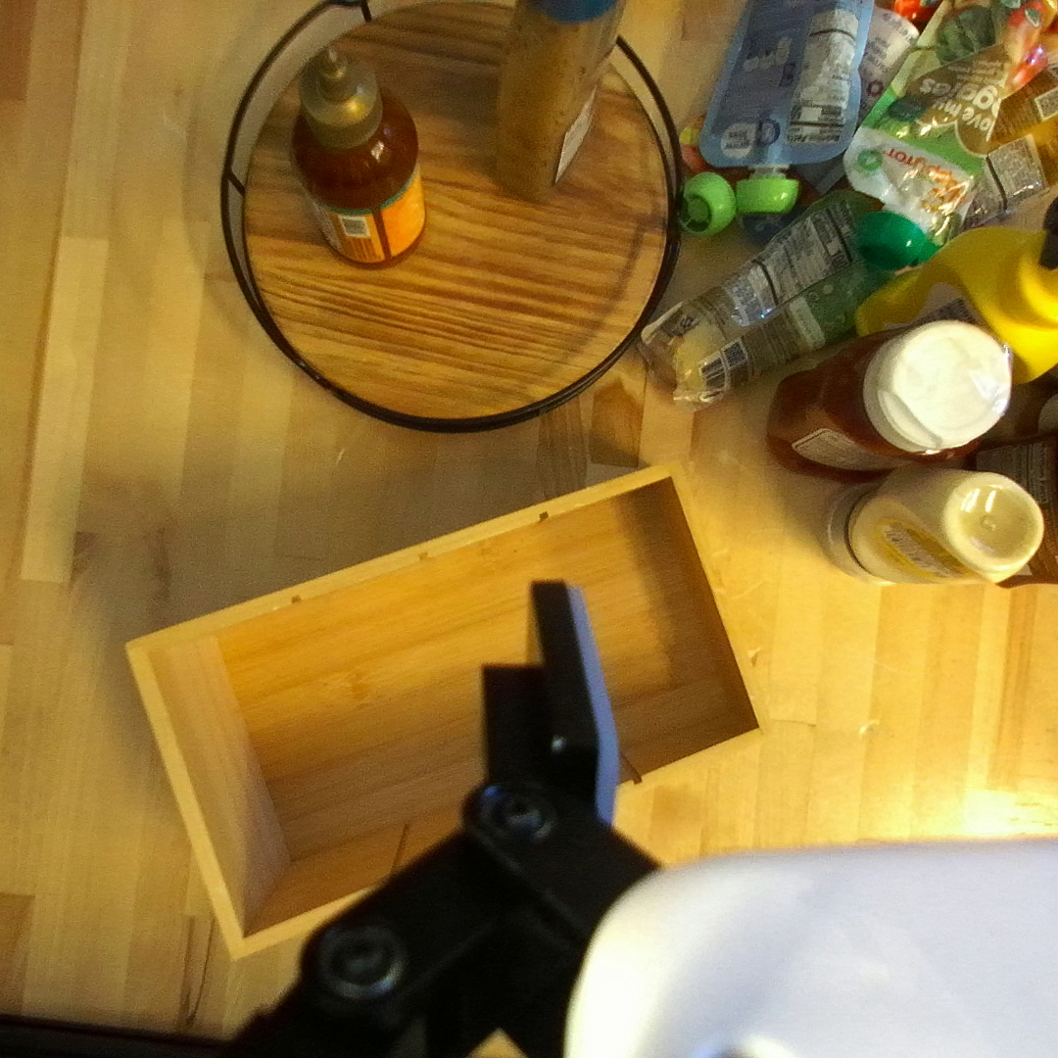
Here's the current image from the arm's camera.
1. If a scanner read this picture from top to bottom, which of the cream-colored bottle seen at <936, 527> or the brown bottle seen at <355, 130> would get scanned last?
the cream-colored bottle
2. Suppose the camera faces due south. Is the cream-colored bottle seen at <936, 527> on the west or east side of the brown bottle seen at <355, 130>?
west
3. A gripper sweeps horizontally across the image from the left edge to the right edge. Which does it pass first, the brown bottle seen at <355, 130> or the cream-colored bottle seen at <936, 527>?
the brown bottle
